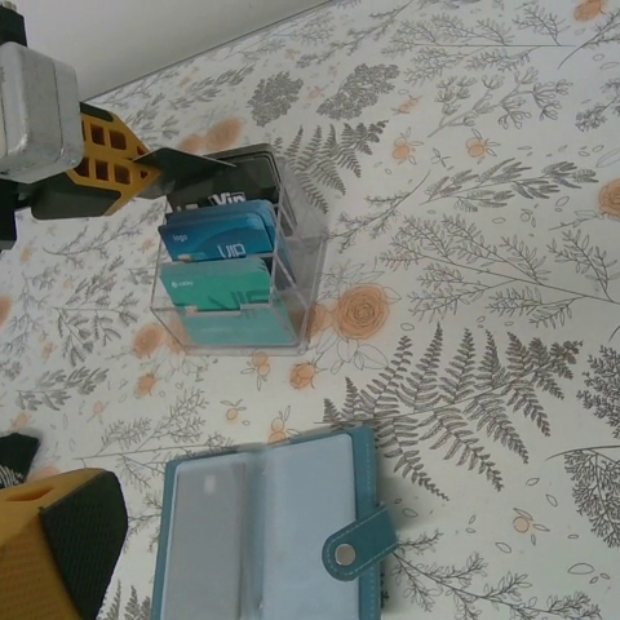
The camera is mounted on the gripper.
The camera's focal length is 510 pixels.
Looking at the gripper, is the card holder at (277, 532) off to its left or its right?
Left.
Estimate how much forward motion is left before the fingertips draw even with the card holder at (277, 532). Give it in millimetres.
138 mm.
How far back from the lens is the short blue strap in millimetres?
246 mm.
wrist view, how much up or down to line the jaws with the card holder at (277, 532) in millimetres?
175 mm down.
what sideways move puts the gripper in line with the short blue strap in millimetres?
3 mm left.
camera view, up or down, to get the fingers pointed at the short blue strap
Down.
